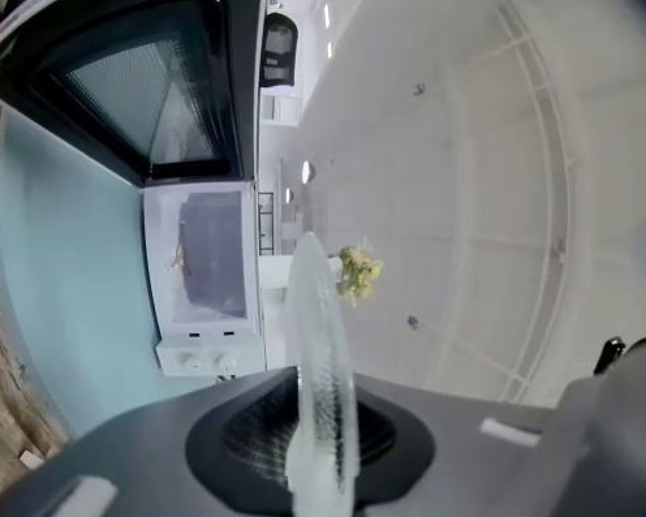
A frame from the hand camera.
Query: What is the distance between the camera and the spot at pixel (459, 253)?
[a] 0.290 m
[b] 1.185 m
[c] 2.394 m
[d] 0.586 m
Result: [c]
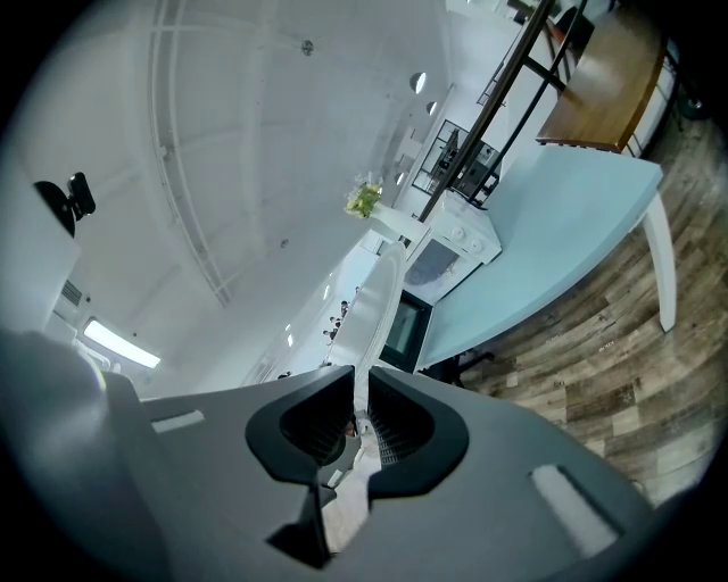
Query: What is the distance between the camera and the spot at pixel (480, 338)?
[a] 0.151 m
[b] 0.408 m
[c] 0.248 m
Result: [b]
